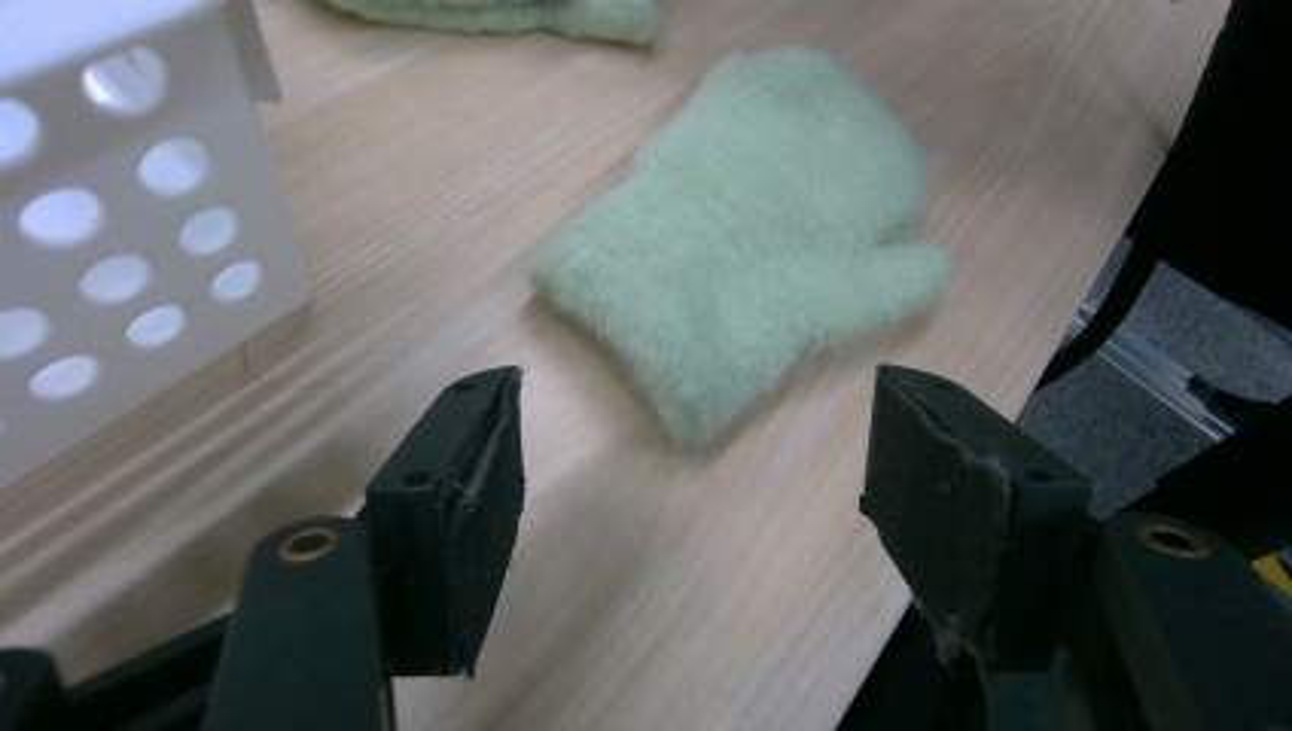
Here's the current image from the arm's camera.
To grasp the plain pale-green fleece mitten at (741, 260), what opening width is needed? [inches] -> 2.6 in
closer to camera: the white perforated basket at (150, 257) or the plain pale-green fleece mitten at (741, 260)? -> The white perforated basket
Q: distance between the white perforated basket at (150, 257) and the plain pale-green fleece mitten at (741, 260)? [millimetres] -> 111 mm
